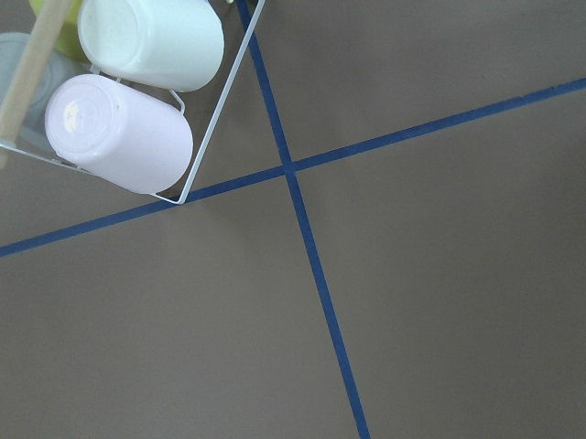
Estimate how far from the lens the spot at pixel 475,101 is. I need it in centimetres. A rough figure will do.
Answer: 41 centimetres
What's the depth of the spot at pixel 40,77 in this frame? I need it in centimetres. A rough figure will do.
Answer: 26 centimetres
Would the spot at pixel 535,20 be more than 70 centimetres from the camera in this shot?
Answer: no
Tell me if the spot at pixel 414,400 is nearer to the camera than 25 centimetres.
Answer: no
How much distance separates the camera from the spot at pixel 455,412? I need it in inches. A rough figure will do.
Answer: 16 inches
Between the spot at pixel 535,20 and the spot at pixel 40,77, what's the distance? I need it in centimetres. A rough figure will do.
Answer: 43 centimetres
